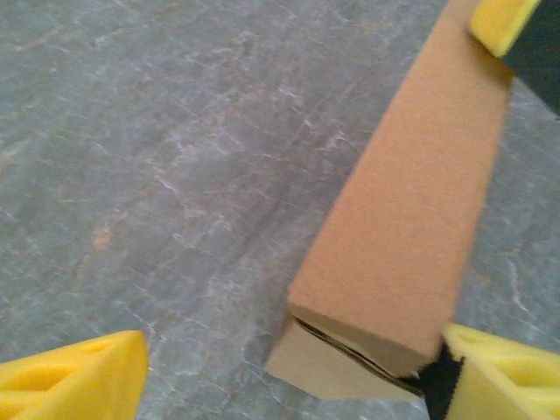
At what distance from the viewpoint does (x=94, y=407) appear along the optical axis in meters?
0.070

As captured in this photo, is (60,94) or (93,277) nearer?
(93,277)

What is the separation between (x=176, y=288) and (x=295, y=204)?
0.109 metres

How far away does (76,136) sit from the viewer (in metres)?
0.277

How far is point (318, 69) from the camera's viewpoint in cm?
35.1

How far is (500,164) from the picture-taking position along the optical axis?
0.323 meters

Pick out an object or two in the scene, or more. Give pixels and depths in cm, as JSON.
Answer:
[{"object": "box", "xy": [411, 219], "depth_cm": 9.7}]

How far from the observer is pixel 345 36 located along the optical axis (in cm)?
38.3

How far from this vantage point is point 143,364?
0.306ft

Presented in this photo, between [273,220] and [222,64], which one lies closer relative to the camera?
[273,220]

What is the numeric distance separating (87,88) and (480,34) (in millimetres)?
299

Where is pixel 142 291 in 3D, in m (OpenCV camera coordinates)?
(-0.089, 0.054, 0.227)

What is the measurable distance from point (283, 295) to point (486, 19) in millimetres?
190

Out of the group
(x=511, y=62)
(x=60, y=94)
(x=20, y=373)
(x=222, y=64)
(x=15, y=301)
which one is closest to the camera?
(x=20, y=373)

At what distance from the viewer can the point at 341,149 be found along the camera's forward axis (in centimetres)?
30.6

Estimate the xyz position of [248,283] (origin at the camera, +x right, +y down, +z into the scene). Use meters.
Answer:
(-0.019, 0.051, 0.239)

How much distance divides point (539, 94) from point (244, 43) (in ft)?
0.944

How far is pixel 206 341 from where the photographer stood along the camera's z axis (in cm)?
21.8
